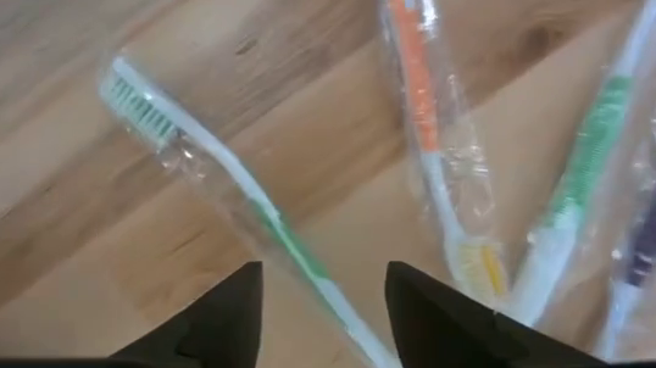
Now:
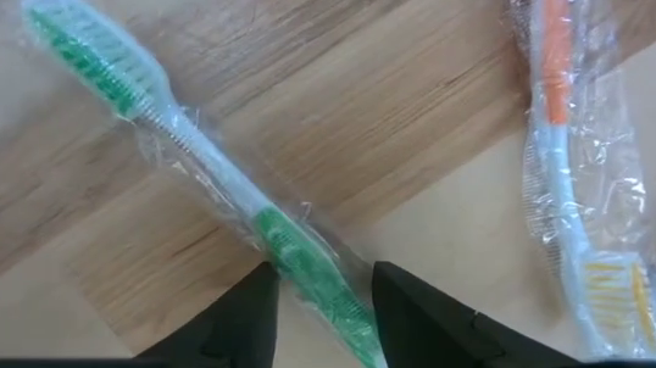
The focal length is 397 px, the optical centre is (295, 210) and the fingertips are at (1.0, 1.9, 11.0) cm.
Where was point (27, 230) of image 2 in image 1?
[77, 233]
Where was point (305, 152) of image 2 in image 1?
[264, 174]
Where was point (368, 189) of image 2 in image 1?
[308, 199]
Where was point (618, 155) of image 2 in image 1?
[476, 171]
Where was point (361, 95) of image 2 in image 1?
[298, 136]
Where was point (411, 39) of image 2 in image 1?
[328, 99]
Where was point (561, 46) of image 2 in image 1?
[427, 100]
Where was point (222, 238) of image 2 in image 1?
[210, 234]
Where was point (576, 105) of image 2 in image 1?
[442, 138]
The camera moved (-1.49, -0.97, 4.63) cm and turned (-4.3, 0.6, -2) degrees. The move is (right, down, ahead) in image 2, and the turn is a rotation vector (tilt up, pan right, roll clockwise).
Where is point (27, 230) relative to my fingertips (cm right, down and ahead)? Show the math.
In image 1: (77, 233)
Lens distortion: small
Corrected for the turn = (77, 233) rotated by (4.3, -0.6, 2) degrees = (72, 196)
Shift in x = 72 − 27 = 45 px
Pixels from centre = 72 − 295 = -223 px
Depth = (focal length × move right − pixels from centre × move ahead) ÷ shift = (397 × (-1.49) − (-223) × 4.63) ÷ 45 = (-591.53 − (-1032.49)) ÷ 45 = 440.96 ÷ 45 = 9.8 cm
Right of the camera = (x − centre x) × depth ÷ focal length = (27 − 295) × 9.8 ÷ 397 = -6.6 cm
Down from the camera = (y − centre y) × depth ÷ focal length = (230 − 210) × 9.8 ÷ 397 = 0.5 cm
Offset = (right, down, depth) − fingertips = (-6.6, 0.5, 9.8) − (1.0, 1.9, 11.0) = (-7.6, -1.4, -1.2) cm
Between the fingers? no
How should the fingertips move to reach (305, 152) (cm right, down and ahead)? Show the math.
In image 1: (264, 174)
Lens distortion: small
Corrected for the turn = (264, 174) rotated by (4.3, -0.6, 2) degrees = (261, 143)
Shift in x = 261 − 305 = -44 px
Pixels from centre = 261 − 295 = -34 px
Depth = (focal length × move right − pixels from centre × move ahead) ÷ shift = (397 × (-1.49) − (-34) × 4.63) ÷ (-44) = (-591.53 − (-157.42)) ÷ (-44) = -434.11 ÷ (-44) = 9.9 cm
Right of the camera = (x − centre x) × depth ÷ focal length = (305 − 295) × 9.9 ÷ 397 = 0.2 cm
Down from the camera = (y − centre y) × depth ÷ focal length = (152 − 210) × 9.9 ÷ 397 = -1.4 cm
Offset = (right, down, depth) − fingertips = (0.2, -1.4, 9.9) − (1.0, 1.9, 11.0) = (-0.8, -3.3, -1.1) cm
Between the fingers? no
